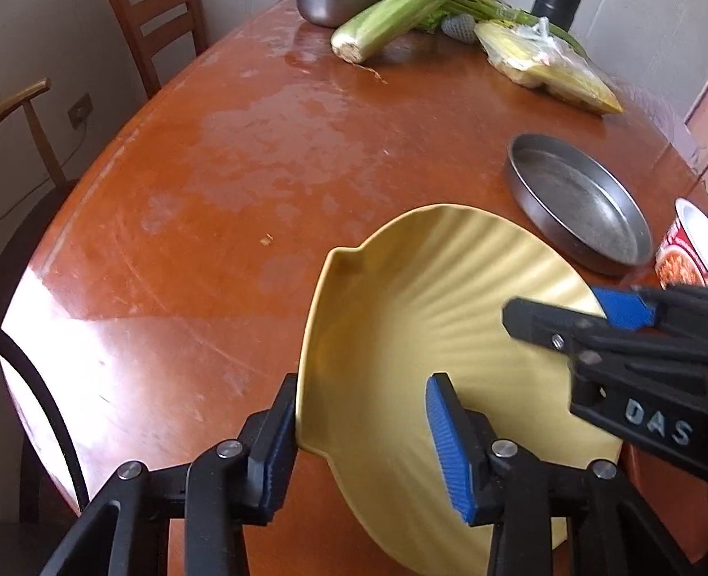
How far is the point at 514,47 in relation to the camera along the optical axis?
13.03 inches

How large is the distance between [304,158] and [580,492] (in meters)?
0.219

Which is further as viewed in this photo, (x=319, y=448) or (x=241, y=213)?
(x=241, y=213)

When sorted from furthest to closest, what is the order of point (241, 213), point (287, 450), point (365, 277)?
point (241, 213) → point (365, 277) → point (287, 450)

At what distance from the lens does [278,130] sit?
22.6 cm

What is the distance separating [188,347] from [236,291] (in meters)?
0.034

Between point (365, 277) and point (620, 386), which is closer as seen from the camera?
point (620, 386)

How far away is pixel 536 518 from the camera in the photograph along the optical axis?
0.160 feet

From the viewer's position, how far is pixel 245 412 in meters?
0.126

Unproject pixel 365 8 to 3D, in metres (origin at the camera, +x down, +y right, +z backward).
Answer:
(-0.363, 0.010, -0.342)

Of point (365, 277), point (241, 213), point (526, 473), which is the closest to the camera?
point (526, 473)

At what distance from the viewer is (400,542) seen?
84 millimetres

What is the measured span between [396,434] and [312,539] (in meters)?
0.052

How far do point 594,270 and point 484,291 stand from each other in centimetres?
9.8

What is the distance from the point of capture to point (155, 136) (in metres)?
0.215

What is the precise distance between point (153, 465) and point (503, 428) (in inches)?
5.61

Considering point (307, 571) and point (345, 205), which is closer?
point (307, 571)

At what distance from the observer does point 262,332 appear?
0.145 m

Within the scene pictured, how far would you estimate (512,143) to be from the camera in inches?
8.50

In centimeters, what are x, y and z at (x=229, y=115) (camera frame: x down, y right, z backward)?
(-13.4, -9.8, -23.4)

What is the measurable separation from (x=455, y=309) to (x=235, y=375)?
0.324 ft

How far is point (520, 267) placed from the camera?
153 millimetres

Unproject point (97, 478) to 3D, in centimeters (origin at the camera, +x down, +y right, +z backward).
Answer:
(7.8, -10.9, -9.9)
